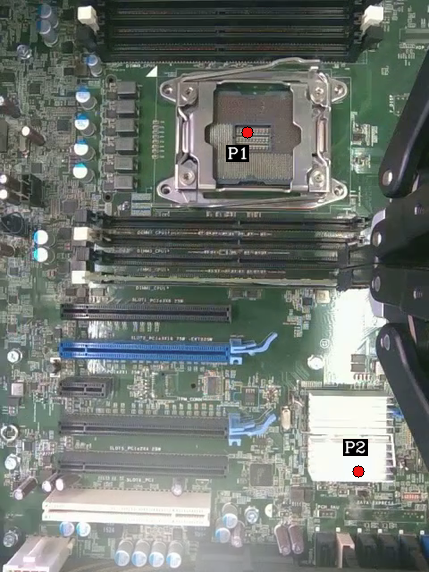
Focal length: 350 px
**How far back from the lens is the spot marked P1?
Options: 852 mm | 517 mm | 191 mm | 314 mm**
191 mm

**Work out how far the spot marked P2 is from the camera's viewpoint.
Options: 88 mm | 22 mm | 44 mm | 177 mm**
177 mm

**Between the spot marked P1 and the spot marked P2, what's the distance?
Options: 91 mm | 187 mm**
187 mm

